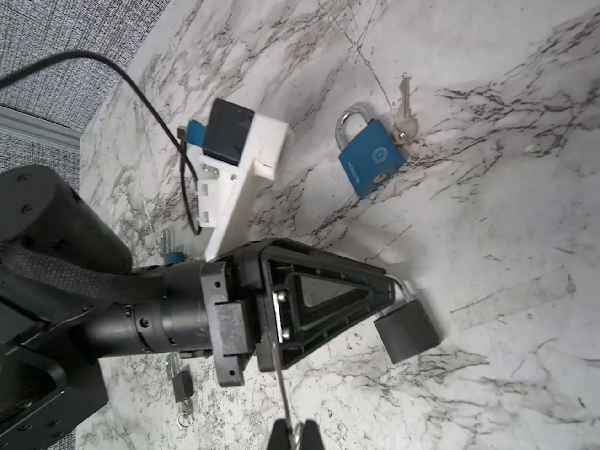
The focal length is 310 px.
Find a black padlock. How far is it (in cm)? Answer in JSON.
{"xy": [409, 336], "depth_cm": 18.9}
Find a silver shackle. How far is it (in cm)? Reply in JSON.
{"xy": [357, 109], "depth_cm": 22.5}
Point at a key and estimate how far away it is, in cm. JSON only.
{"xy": [406, 124], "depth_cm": 20.5}
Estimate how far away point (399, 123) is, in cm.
20.8
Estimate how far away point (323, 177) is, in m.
0.25
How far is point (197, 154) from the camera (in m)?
0.18
